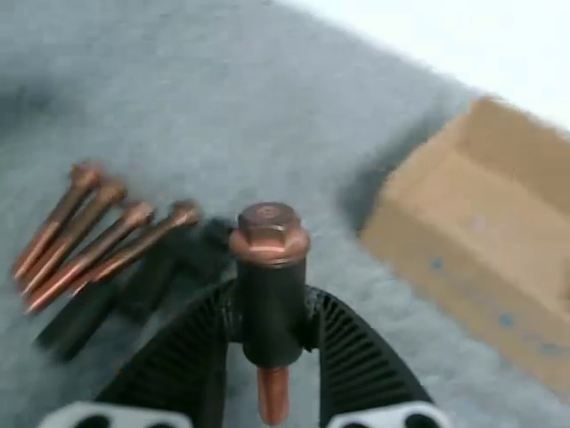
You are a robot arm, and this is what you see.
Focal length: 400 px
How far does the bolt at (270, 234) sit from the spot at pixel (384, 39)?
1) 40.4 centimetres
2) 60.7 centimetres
1) 40.4 centimetres
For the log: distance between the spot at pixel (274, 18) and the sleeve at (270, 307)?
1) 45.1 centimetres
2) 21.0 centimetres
1) 45.1 centimetres
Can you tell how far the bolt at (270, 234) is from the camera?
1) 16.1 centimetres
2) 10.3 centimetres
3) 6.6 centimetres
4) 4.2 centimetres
2) 10.3 centimetres
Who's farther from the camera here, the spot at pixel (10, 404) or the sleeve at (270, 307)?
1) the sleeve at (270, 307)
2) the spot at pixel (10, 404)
2) the spot at pixel (10, 404)
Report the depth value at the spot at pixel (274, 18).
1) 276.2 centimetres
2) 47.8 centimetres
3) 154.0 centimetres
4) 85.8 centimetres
2) 47.8 centimetres
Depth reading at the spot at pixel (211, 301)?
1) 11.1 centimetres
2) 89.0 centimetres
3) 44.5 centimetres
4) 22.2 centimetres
1) 11.1 centimetres
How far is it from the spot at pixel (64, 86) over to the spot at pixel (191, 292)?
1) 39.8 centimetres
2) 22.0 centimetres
2) 22.0 centimetres
